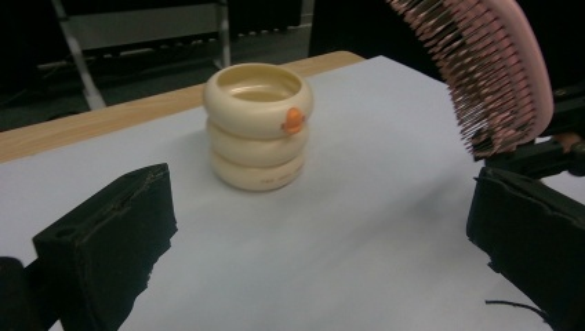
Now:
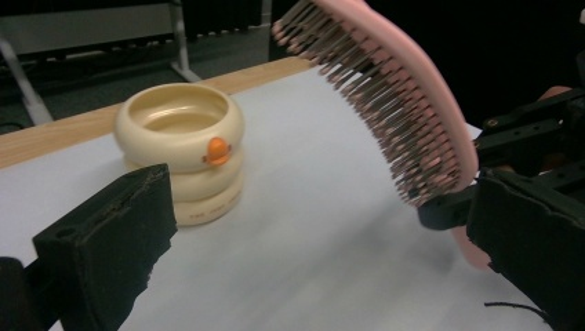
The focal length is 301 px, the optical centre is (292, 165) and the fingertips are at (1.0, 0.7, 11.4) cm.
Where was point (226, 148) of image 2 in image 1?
[301, 118]
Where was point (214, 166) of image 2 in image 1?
[288, 134]
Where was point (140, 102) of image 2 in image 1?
[224, 77]
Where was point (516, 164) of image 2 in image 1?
[581, 132]
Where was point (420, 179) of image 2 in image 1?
[489, 134]
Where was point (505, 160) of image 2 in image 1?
[571, 127]
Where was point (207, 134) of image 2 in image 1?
[285, 104]
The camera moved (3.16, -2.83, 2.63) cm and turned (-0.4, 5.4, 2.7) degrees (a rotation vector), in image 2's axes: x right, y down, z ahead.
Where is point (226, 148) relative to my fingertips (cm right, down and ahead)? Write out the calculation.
Same point in image 1: (301, 118)
Lens distortion: small
With the camera's turn undone = (301, 118) rotated by (0.4, -5.4, -2.7) degrees = (270, 116)
Shift in x = 270 - 226 = 44 px
Pixels from centre = 270 - 292 = -22 px
Depth = (focal length × move right - pixels from centre × move ahead) / shift = (301 × 3.16 - (-22) × 2.63) / 44 = (951.16 - (-57.86)) / 44 = 1009.02 / 44 = 22.9 cm
Right of the camera = (x - centre x) × depth / focal length = (226 - 292) × 22.9 / 301 = -5.0 cm
Down from the camera = (y - centre y) × depth / focal length = (148 - 165) × 22.9 / 301 = -1.3 cm
Offset = (right, down, depth) - fingertips = (-5.0, -1.3, 22.9) - (1.0, 0.7, 11.4) = (-6.0, -2.0, 11.5) cm
Between the fingers? no
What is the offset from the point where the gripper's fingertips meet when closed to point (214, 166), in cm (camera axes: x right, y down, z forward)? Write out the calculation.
Same point in image 1: (288, 134)
Lens distortion: small
With the camera's turn undone = (288, 134) rotated by (0.4, -5.4, -2.7) degrees = (258, 133)
Shift in x = 258 - 214 = 44 px
Pixels from centre = 258 - 292 = -34 px
Depth = (focal length × move right - pixels from centre × move ahead) / shift = (301 × 3.16 - (-34) × 2.63) / 44 = (951.16 - (-89.42)) / 44 = 1040.58 / 44 = 23.6 cm
Right of the camera = (x - centre x) × depth / focal length = (214 - 292) × 23.6 / 301 = -6.1 cm
Down from the camera = (y - centre y) × depth / focal length = (166 - 165) × 23.6 / 301 = 0.1 cm
Offset = (right, down, depth) - fingertips = (-6.1, 0.1, 23.6) - (1.0, 0.7, 11.4) = (-7.1, -0.6, 12.2) cm
Between the fingers? no
